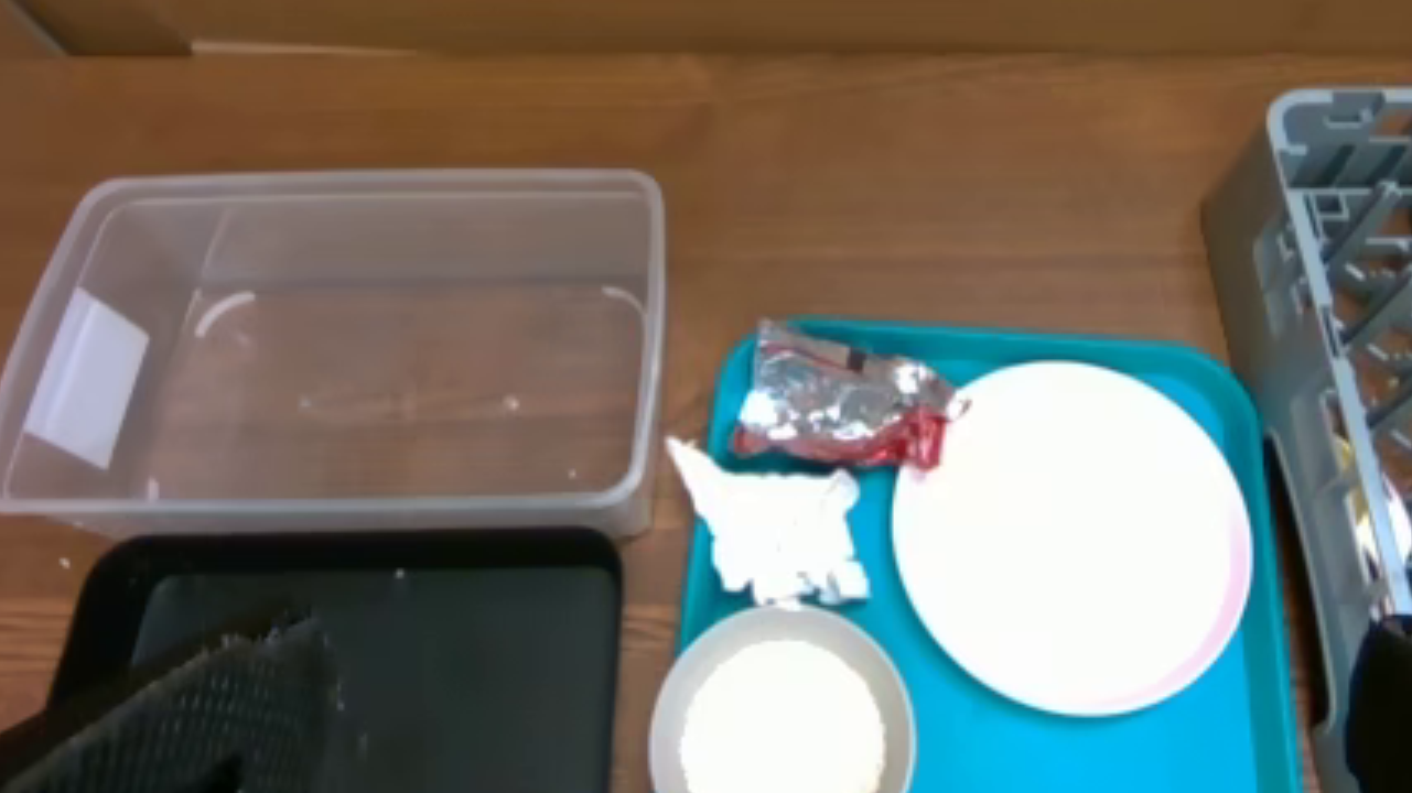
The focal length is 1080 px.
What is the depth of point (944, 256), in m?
0.67
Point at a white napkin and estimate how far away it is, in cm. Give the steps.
Position in the image: (768, 510)
Endpoints: (768, 474), (768, 603)
Apparent size = 603 - 474 = 129 px
Actual size ≈ 6.5 cm
Distance from the camera = focal length · actual size / apparent size = 1080 · 6.5 / 129 = 54.4 cm
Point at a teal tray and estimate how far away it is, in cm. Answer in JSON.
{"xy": [1165, 784], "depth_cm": 51.6}
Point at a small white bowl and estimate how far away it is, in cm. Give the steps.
Position in the image: (815, 626)
Endpoints: (649, 738), (914, 738)
Apparent size = 914 - 649 = 265 px
Actual size ≈ 12.3 cm
Distance from the camera = focal length · actual size / apparent size = 1080 · 12.3 / 265 = 50.1 cm
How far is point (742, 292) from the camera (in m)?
0.66
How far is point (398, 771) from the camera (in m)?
0.52
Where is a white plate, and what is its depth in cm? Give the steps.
Position in the image: (1073, 533)
Endpoints: (946, 439), (1219, 655)
Apparent size = √((1219 - 946)² + (655 - 439)²) = 348 px
Actual size ≈ 17.5 cm
Distance from the camera = focal length · actual size / apparent size = 1080 · 17.5 / 348 = 54.3 cm
